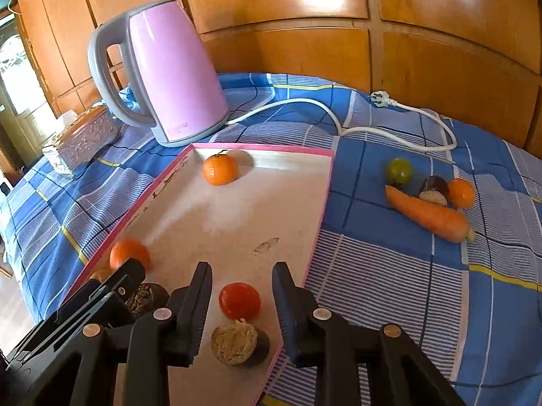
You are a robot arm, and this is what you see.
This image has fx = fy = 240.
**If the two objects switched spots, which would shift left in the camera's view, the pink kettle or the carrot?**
the carrot

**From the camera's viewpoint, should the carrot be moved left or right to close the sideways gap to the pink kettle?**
left

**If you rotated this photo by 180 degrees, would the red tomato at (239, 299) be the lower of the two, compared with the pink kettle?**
no

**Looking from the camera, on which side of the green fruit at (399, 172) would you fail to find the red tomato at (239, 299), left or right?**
right

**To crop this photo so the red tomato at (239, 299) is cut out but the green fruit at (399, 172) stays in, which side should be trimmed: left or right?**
left

